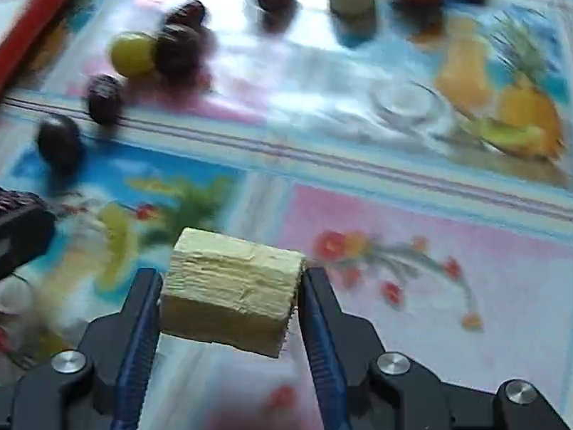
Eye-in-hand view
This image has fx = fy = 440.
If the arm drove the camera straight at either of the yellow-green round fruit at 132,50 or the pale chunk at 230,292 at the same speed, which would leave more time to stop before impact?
The yellow-green round fruit.

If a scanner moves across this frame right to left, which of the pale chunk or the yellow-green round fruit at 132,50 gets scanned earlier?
The pale chunk.

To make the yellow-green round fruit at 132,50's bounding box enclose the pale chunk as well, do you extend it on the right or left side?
Right.

